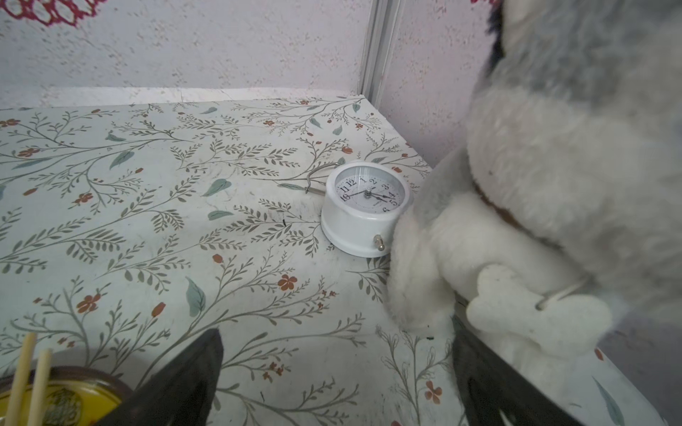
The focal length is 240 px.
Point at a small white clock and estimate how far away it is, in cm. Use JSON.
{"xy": [363, 210], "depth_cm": 21.2}
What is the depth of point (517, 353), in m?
0.122
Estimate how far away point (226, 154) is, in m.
0.305
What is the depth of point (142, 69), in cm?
37.5
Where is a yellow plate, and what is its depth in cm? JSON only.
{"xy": [74, 401], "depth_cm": 12.7}
